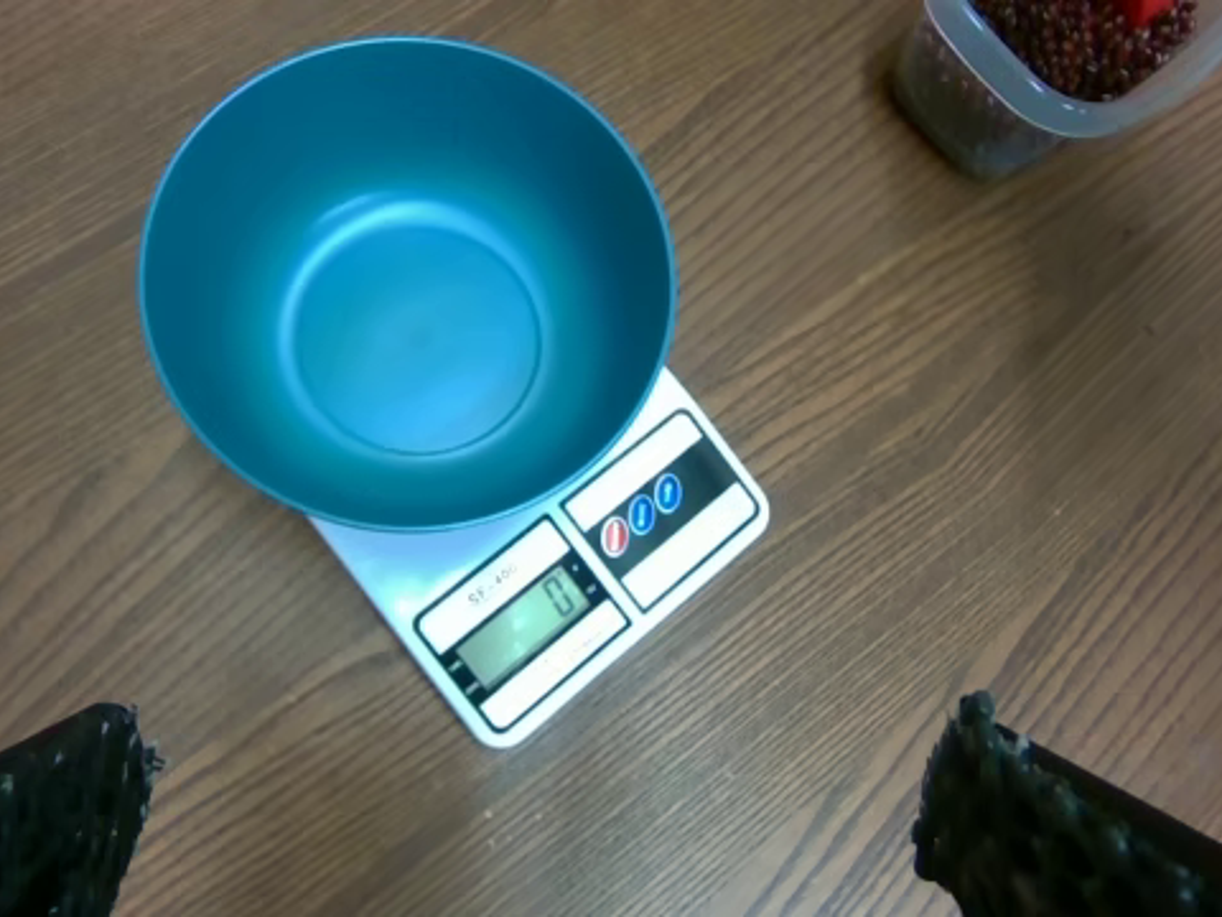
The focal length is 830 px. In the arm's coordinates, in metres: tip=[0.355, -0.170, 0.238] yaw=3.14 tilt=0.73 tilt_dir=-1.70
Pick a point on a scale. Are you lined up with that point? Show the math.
Scale: at (515, 599)
Where the gripper would land if it went straight down: (480, 704)
Offset right in the image ≈ 0.012 m
Offset up in the image ≈ 0.039 m
Image right, in the arm's axes = (cos(yaw), sin(yaw)) = (cos(3.14), sin(3.14)) = (-1.000, 0.002)
Image up, in the arm's axes = (-sin(yaw), cos(yaw)) = (-0.002, -1.000)
Move = offset right × image right + offset up × image up = 0.012 × (-1.000, 0.002) + 0.039 × (-0.002, -1.000) = (-0.012, -0.039) m
Target = tip + move = (0.355, -0.170) + (-0.012, -0.039) = (0.343, -0.209) m
Length of the move = √((-0.012)² + (-0.039)²) = 0.041 m
Lined up (within 0.02 m)? 0.041 ≥ 0.02, so no
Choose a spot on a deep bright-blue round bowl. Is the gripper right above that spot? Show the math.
Deep bright-blue round bowl: at (408, 271)
Where the gripper would land if it went straight down: (480, 704)
Offset right in the image ≈ -0.034 m
Offset up in the image ≈ 0.165 m
Image right, in the arm's axes = (cos(yaw), sin(yaw)) = (cos(3.14), sin(3.14)) = (-1.000, 0.002)
Image up, in the arm's axes = (-sin(yaw), cos(yaw)) = (-0.002, -1.000)
Move = offset right × image right + offset up × image up = -0.034 × (-1.000, 0.002) + 0.165 × (-0.002, -1.000) = (0.034, -0.165) m
Target = tip + move = (0.355, -0.170) + (0.034, -0.165) = (0.389, -0.335) m
Length of the move = √(0.034² + (-0.165)²) = 0.168 m
Lined up (within 0.02 m)? 0.168 ≥ 0.02, so no
